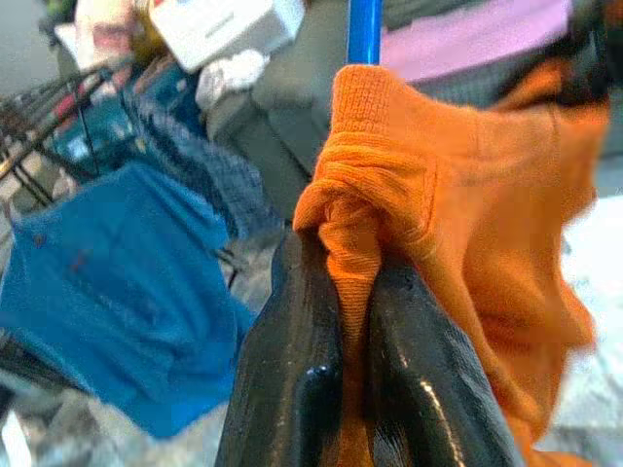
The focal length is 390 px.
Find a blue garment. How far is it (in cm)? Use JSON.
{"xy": [113, 291], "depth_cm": 74.8}
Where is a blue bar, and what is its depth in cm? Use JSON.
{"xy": [368, 51], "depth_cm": 9.4}
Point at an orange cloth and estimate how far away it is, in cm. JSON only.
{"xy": [419, 172], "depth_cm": 7.7}
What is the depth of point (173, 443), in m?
1.146
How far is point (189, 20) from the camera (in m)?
1.135
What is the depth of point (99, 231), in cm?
70.7
